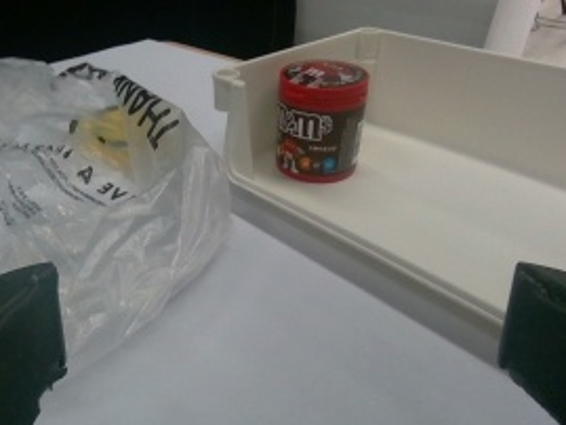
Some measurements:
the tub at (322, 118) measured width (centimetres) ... 5.8
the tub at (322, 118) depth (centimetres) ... 31.4
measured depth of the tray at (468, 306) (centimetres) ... 23.2
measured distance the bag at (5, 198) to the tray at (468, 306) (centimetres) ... 30.1
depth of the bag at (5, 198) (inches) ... 12.6
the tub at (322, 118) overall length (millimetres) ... 88
